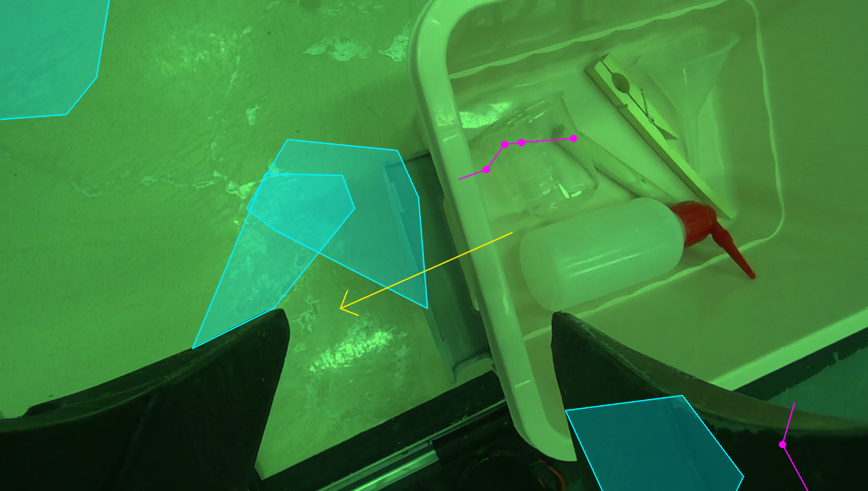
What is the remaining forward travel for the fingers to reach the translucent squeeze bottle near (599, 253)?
0.110 m.
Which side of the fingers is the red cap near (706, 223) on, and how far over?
0.204 m right.
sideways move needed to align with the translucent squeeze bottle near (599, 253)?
0.112 m right.
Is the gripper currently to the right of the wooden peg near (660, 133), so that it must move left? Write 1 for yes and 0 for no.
0
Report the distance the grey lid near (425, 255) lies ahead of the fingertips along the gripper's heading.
0.044 m.
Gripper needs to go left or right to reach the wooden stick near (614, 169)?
Right.
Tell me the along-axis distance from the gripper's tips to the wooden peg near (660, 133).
0.213 m.
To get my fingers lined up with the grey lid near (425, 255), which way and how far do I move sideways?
0.001 m right.
